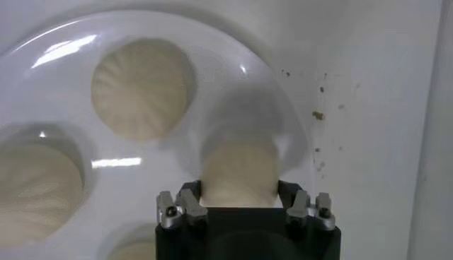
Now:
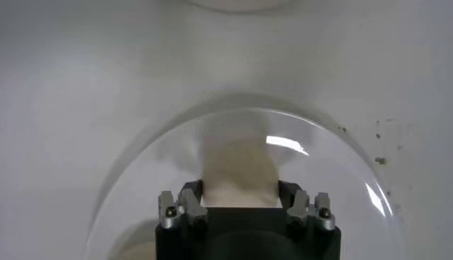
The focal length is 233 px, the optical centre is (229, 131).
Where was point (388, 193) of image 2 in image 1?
[317, 149]
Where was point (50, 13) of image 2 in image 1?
out of view
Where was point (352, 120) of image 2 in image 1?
[299, 66]
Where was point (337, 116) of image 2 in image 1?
[284, 58]
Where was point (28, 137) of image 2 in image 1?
out of view
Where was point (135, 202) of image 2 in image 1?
[28, 100]
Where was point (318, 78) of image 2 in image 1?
[273, 11]
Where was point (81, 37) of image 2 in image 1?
out of view
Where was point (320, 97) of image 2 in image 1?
[270, 33]
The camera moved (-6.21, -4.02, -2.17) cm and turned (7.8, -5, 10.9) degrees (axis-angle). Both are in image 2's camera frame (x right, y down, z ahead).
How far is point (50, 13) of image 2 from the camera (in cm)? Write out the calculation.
Same point in image 1: out of view, so can't triangulate
Estimated depth: about 26.3 cm
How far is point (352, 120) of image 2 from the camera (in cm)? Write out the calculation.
Same point in image 1: (299, 66)
Lens distortion: small
With the camera's turn undone = (299, 66) rotated by (-7.8, 5, -10.9) degrees = (308, 84)
Shift in x = 308 - 352 = -44 px
Pixels from centre = 308 - 229 = 79 px
Depth = (focal length * move right - pixels from centre * move ahead) / shift = (233 * (-6.21) - 79 * (-2.17)) / (-44) = (-1446.93 - (-171.43)) / (-44) = -1275.5 / (-44) = 29.0 cm
